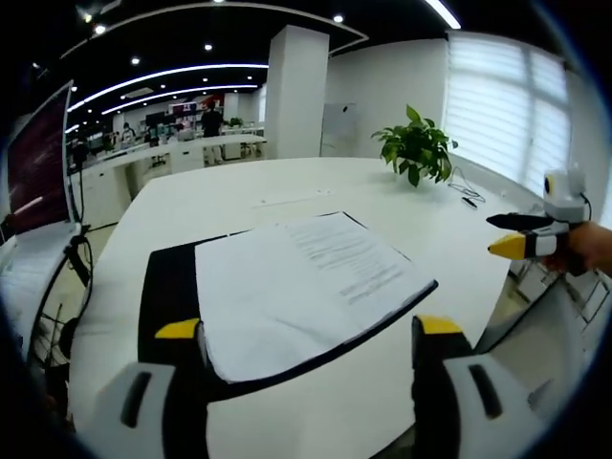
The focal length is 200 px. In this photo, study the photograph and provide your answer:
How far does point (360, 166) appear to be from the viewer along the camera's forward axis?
1113mm

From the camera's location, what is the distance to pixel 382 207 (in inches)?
23.72

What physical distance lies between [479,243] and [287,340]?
604 millimetres

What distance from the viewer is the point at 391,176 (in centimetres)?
99.0

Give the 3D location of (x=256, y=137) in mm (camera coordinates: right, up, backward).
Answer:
(-692, 1231, -2435)

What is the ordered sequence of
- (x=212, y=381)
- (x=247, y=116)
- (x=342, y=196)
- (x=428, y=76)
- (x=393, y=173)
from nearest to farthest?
(x=212, y=381) → (x=342, y=196) → (x=393, y=173) → (x=428, y=76) → (x=247, y=116)

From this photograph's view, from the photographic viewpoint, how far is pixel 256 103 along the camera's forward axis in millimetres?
5921

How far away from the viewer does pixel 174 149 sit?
1.730 meters

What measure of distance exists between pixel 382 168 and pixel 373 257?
94.2 cm

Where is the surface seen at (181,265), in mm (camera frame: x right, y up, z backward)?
(-235, -67, -315)

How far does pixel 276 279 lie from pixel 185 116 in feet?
16.811

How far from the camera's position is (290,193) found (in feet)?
2.110

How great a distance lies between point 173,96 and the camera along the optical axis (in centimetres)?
437.3

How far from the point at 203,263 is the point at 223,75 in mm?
6865

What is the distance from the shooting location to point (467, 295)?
0.915 feet

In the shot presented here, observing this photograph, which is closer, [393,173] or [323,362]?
[323,362]

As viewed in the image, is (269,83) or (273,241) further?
(269,83)
